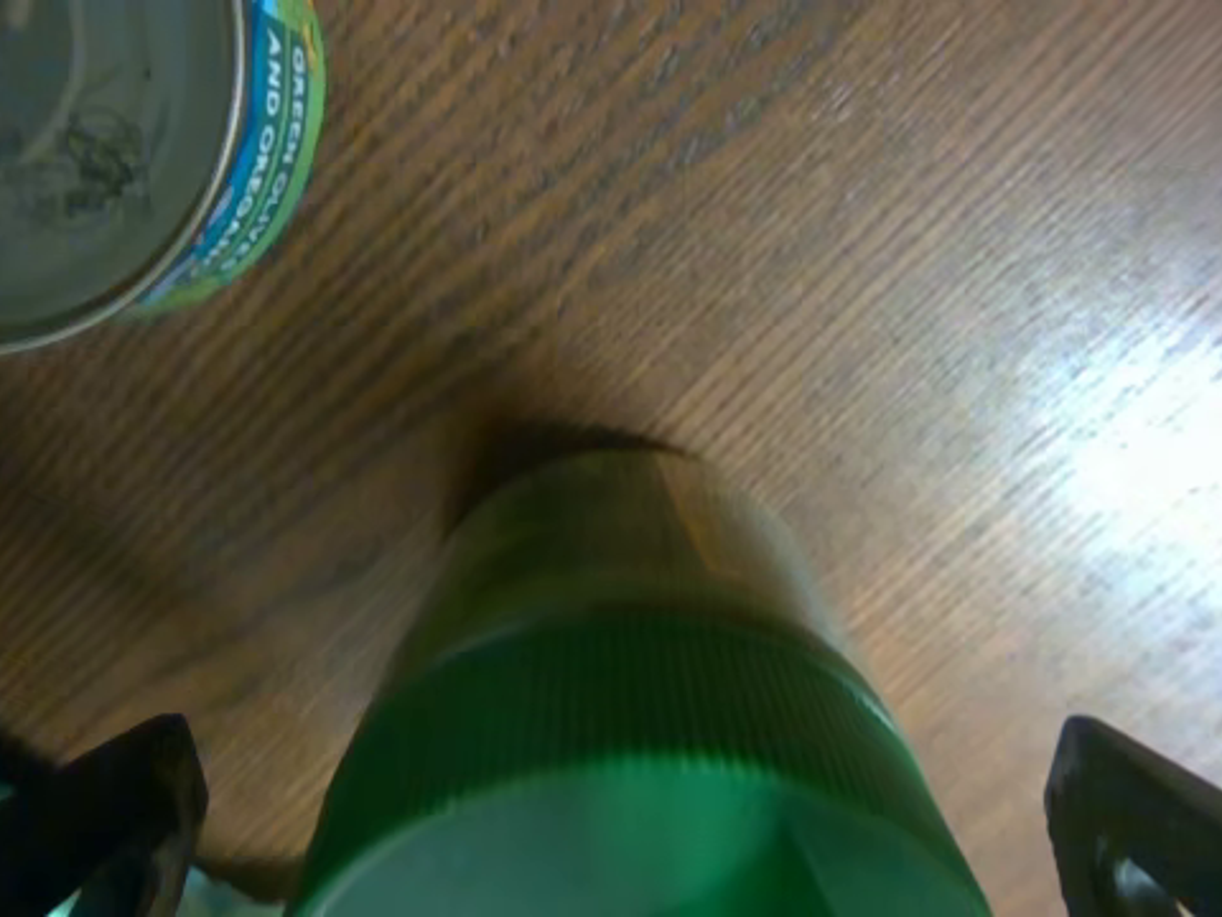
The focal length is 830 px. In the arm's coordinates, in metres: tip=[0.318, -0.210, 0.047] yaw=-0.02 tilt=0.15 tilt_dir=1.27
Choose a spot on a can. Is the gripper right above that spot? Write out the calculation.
Can: pixel (70, 138)
Where the gripper would land: (619, 568)
Error right in the picture ≈ -0.064 m
Error up in the picture ≈ 0.069 m
Picture right, in the arm's axes = (cos(yaw), sin(yaw)) = (cos(-0.02), sin(-0.02)) = (1.000, -0.020)
Picture up, in the arm's axes = (-sin(yaw), cos(yaw)) = (0.020, 1.000)
Move = error right × picture right + error up × picture up = -0.064 × (1.000, -0.020) + 0.069 × (0.020, 1.000) = (-0.063, 0.070) m
Goal = tip + move = (0.318, -0.210) + (-0.063, 0.070) = (0.255, -0.140) m
Length of the move = √((-0.063)² + 0.070²) = 0.094 m
Lined up (within 0.02 m)? 0.094 ≥ 0.02, so no
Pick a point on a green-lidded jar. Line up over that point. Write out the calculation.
Green-lidded jar: pixel (630, 755)
Where the gripper would land: (619, 568)
Error right in the picture ≈ 0.000 m
Error up in the picture ≈ 0.021 m, ignoring height (the point only appears below the landing spot because of the viewpoint)
Picture right, in the arm's axes = (cos(yaw), sin(yaw)) = (cos(-0.02), sin(-0.02)) = (1.000, -0.020)
Picture up, in the arm's axes = (-sin(yaw), cos(yaw)) = (0.020, 1.000)
Move = error right × picture right + error up × picture up = 0.000 × (1.000, -0.020) + 0.021 × (0.020, 1.000) = (0.000, 0.021) m
Goal = tip + move = (0.318, -0.210) + (0.000, 0.021) = (0.318, -0.189) m
Length of the move = √(0.000² + 0.021²) = 0.021 m
Already lined up (within 0.02 m)? 0.021 ≥ 0.02, so no
